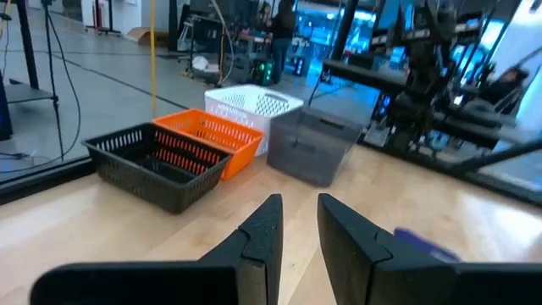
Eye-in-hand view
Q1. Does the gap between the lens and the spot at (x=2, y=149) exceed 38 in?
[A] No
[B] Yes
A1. [B]

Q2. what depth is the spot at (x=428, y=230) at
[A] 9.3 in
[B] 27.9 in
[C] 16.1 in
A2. [C]

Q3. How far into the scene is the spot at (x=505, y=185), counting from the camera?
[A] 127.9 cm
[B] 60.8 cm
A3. [B]

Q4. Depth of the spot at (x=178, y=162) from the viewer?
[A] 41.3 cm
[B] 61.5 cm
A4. [A]

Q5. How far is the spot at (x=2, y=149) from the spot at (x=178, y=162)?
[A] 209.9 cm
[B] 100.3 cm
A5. [A]

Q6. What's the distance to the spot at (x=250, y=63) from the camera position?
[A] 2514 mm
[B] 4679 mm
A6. [B]

